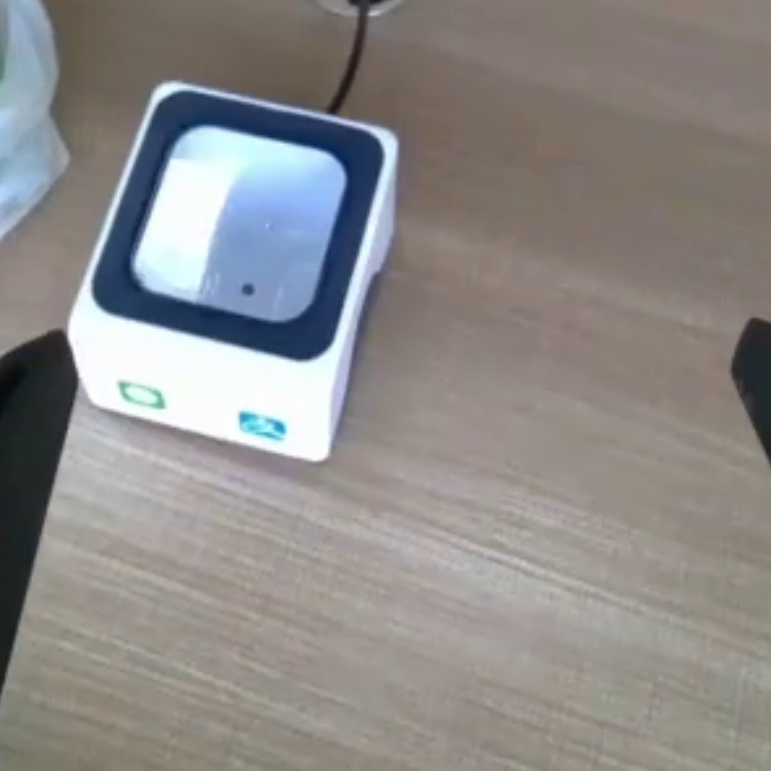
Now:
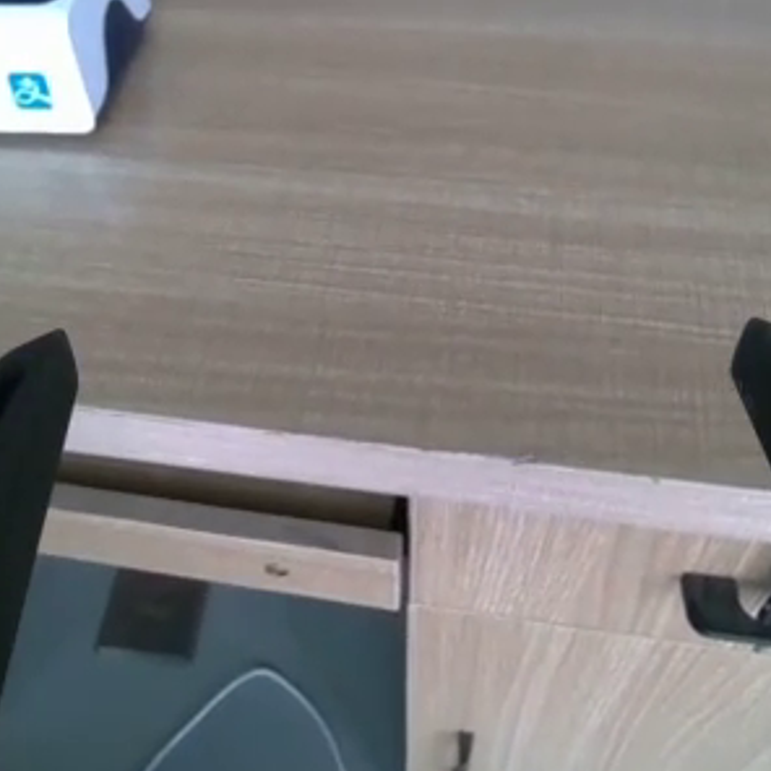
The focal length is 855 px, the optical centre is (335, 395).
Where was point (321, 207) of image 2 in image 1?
[587, 641]
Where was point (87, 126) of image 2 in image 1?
[321, 455]
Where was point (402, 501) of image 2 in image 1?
out of view
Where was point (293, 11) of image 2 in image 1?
[560, 260]
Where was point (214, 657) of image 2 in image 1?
hidden
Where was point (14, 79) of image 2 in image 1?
[245, 416]
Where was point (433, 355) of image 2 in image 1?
out of view
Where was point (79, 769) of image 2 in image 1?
hidden
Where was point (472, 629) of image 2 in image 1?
out of view
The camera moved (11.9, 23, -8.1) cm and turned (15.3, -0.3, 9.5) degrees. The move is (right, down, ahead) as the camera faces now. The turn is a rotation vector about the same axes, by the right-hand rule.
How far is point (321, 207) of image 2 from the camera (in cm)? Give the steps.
Same point in image 1: (587, 641)
Lens distortion: small
With the camera's turn undone = (587, 641) rotated by (-15.3, 0.3, -9.5) degrees = (684, 861)
Parallax in y = 861 - 207 = 654 px
Pixels from centre = 861 - 395 = 466 px
Depth = (focal length * move down - pixels from centre * move ahead) / parallax = (855 * 23 - 466 * (-8.1)) / 654 = (19665 - (-3774.6)) / 654 = 23439.6 / 654 = 35.8 cm
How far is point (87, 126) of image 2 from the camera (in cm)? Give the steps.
Same point in image 1: (321, 455)
Lens distortion: small
With the camera's turn undone = (321, 455) rotated by (-15.3, 0.3, -9.5) degrees = (355, 695)
Parallax in y = 695 - 126 = 569 px
Pixels from centre = 695 - 395 = 300 px
Depth = (focal length * move down - pixels from centre * move ahead) / parallax = (855 * 23 - 300 * (-8.1)) / 569 = (19665 - (-2430)) / 569 = 22095 / 569 = 38.8 cm
